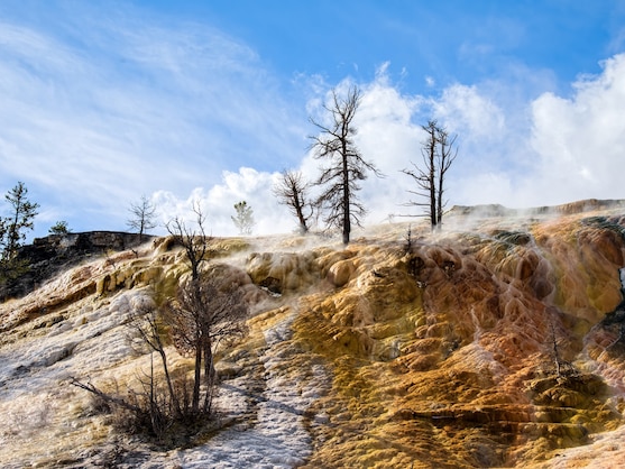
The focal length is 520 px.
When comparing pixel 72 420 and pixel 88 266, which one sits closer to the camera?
pixel 72 420

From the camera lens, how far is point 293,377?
17.2 m

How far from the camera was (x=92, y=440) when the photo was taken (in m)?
14.4

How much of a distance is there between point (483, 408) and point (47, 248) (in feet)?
142

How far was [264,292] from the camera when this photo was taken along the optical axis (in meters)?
24.8

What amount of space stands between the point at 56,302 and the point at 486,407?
24.7 metres

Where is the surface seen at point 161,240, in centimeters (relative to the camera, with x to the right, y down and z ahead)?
(-965, 40, 3301)

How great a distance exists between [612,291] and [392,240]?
10.7 metres

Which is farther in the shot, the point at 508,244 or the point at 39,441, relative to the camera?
the point at 508,244

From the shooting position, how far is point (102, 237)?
48209 millimetres

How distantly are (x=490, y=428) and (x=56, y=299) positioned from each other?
25258mm

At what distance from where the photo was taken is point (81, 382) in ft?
63.8

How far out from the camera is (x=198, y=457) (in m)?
12.9

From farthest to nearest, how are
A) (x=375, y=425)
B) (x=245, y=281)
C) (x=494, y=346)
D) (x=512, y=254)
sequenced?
(x=245, y=281) > (x=512, y=254) > (x=494, y=346) > (x=375, y=425)

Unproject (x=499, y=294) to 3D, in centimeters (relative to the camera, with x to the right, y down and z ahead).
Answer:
(716, 230, 1979)

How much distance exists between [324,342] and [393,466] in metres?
7.06

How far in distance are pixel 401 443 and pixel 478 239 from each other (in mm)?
13260

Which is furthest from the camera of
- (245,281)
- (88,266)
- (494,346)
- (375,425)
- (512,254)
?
(88,266)

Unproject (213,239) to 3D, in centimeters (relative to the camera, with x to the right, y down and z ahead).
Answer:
(-666, 35, 3494)

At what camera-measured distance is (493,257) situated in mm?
22085

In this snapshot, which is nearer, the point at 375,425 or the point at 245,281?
the point at 375,425

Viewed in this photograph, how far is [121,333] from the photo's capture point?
76.1ft

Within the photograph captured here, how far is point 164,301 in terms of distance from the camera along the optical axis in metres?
25.4
